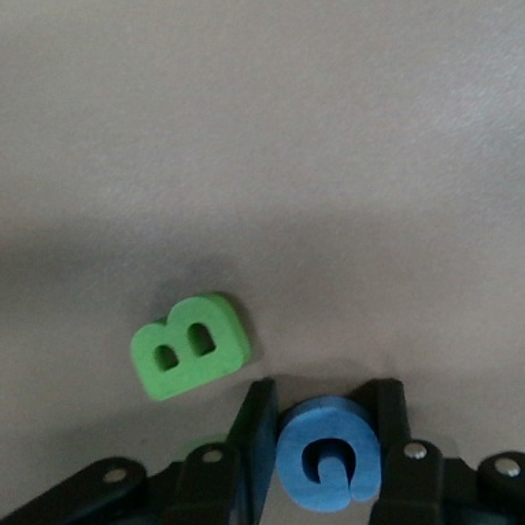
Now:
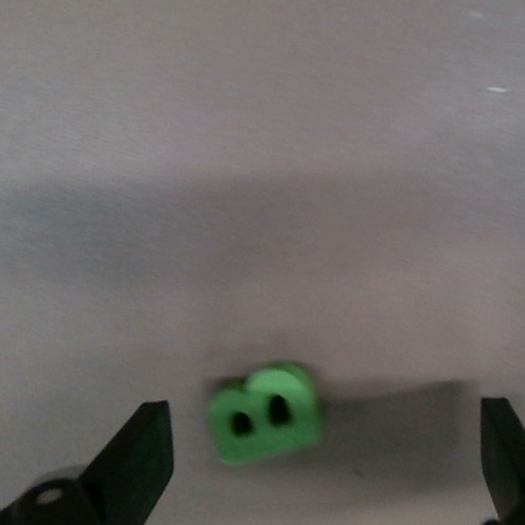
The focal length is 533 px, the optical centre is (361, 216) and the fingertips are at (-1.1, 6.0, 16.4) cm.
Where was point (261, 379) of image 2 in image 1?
[183, 308]
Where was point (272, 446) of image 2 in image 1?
[198, 375]
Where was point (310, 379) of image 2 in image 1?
[233, 306]
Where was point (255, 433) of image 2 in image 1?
[180, 365]
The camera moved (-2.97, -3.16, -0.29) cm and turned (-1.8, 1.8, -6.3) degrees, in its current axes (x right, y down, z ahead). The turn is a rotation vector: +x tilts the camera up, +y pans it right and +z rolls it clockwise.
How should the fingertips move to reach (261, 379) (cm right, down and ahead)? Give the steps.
Match in image 1: (183, 308)
Lens distortion: small
Without the rotation = (183, 308) rotated by (1.8, -1.8, 6.3) degrees = (157, 271)
Parallax in y = 271 − 379 = -108 px
Pixels from centre = 271 − 216 = 55 px
Depth = (focal length × move down − pixels from centre × move ahead) / parallax = (533 × (-3.16) − 55 × (-0.29)) / (-108) = (-1684.28 − (-15.95)) / (-108) = -1668.33 / (-108) = 15.4 cm
Right of the camera = (x − centre x) × depth / focal length = (261 − 361) × 15.4 / 533 = -2.9 cm
Down from the camera = (y − centre y) × depth / focal length = (379 − 216) × 15.4 / 533 = 4.7 cm
From the fingertips = (right, down, depth) − fingertips = (-2.9, 4.7, 15.4) − (-1.1, 6.0, 16.4) = (-1.8, -1.3, -1.0) cm
Would closing now pinch that exact spot? maybe
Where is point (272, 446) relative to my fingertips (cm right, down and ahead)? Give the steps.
Match in image 1: (198, 375)
Lens distortion: small
Without the rotation = (198, 375) rotated by (1.8, -1.8, 6.3) degrees = (165, 339)
Parallax in x = 165 − 272 = -107 px
Pixels from centre = 165 − 361 = -196 px
Depth = (focal length × move right − pixels from centre × move ahead) / parallax = (533 × (-2.97) − (-196) × (-0.29)) / (-107) = (-1583.01 − 56.84) / (-107) = -1639.85 / (-107) = 15.3 cm
Right of the camera = (x − centre x) × depth / focal length = (272 − 361) × 15.3 / 533 = -2.6 cm
Down from the camera = (y − centre y) × depth / focal length = (446 − 216) × 15.3 / 533 = 6.6 cm
From the fingertips = (right, down, depth) − fingertips = (-2.6, 6.6, 15.3) − (-1.1, 6.0, 16.4) = (-1.5, 0.6, -1.1) cm
Would closing now pinch that exact spot? yes
